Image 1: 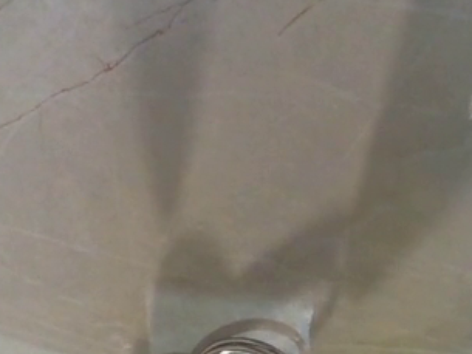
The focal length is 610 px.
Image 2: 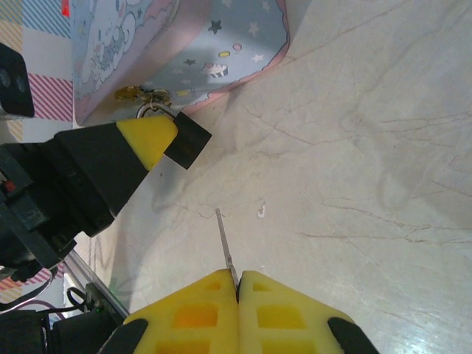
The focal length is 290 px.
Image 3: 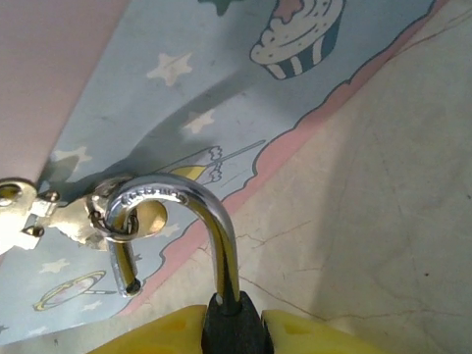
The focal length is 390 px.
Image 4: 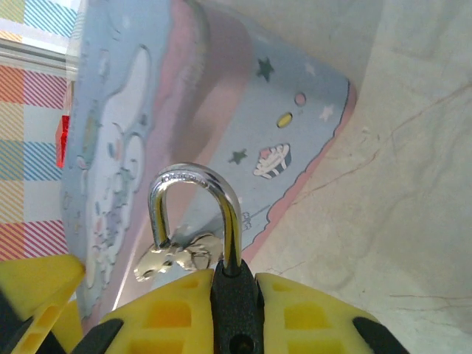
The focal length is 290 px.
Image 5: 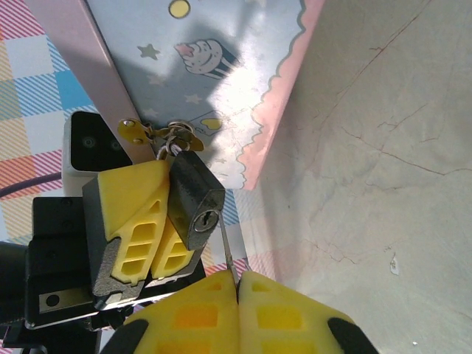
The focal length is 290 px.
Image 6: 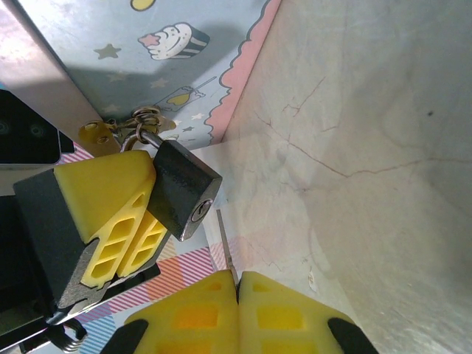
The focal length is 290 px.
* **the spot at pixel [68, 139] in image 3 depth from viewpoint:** 2.7 inches.
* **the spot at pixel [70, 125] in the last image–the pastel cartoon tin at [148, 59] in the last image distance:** 1.8 inches.
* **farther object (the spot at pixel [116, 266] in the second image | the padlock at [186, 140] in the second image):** The spot at pixel [116, 266] in the second image.
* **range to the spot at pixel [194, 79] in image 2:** 7.2 inches.
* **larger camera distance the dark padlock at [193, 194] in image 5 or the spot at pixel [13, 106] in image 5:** The spot at pixel [13, 106] in image 5.
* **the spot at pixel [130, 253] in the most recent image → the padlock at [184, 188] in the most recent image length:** 2.0 inches.
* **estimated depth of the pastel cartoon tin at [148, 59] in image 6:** 3.4 inches.
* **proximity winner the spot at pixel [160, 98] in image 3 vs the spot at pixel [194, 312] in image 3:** The spot at pixel [160, 98] in image 3.
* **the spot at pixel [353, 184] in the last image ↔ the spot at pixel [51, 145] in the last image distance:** 7.0 inches.
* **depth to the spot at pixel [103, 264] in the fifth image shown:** 5.1 inches.
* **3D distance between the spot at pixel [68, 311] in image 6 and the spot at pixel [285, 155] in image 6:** 4.6 inches.
